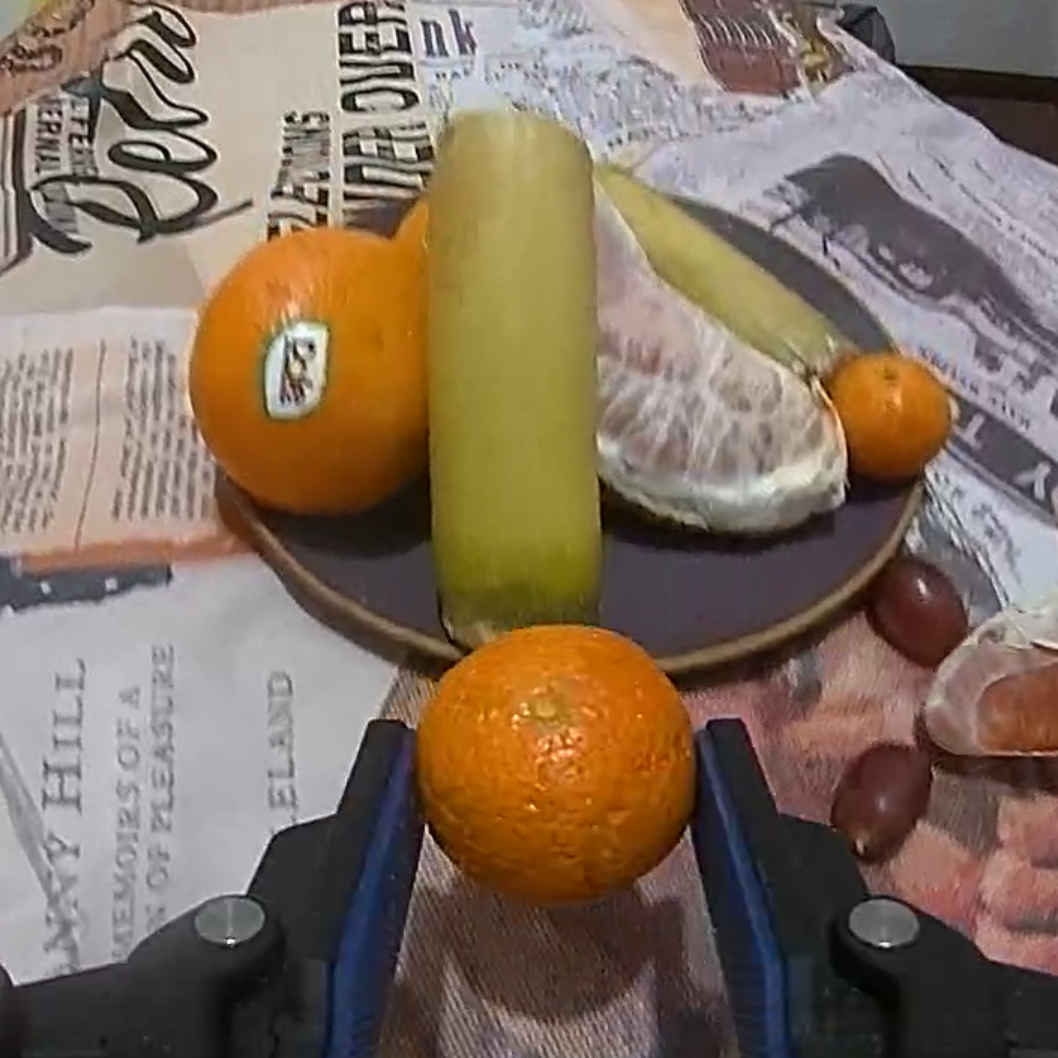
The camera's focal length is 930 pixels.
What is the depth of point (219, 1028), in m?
0.07
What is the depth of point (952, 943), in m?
0.07
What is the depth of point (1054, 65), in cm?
196.1
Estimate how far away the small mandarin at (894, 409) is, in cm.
23.6
